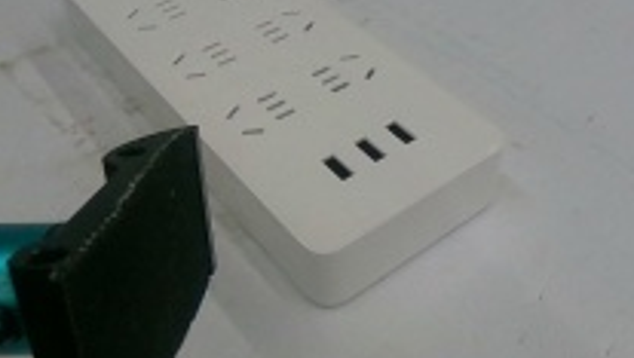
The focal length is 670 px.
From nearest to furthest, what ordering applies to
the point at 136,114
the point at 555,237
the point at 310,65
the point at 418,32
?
the point at 555,237, the point at 310,65, the point at 136,114, the point at 418,32

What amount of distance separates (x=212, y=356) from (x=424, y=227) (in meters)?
0.081

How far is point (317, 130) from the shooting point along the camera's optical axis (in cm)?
24.2

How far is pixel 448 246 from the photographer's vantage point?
0.781ft

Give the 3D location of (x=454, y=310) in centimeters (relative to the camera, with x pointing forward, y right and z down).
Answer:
(21.9, 4.7, 4.4)

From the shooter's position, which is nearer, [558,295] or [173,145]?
[173,145]

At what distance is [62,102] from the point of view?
30.9 centimetres

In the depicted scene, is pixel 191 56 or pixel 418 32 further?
pixel 418 32

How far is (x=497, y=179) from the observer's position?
0.789 ft

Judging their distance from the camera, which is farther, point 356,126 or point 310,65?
point 310,65

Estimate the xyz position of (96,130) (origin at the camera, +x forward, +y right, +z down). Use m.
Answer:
(0.295, -0.091, -0.020)

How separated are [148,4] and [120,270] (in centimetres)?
24.2

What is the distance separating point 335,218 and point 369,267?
0.021 meters

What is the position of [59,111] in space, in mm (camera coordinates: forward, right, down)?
(305, -110, -29)

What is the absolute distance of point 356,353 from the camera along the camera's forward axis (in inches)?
8.31

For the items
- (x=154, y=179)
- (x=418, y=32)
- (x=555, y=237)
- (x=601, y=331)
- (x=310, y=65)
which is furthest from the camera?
(x=418, y=32)

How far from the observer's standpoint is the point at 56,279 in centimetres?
7.4

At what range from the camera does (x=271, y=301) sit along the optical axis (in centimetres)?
22.7

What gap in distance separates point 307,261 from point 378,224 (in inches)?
0.98

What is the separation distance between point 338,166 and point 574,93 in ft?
0.435

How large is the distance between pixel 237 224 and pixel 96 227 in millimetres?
169

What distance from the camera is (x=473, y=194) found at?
0.773 ft

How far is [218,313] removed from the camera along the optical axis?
0.741 ft
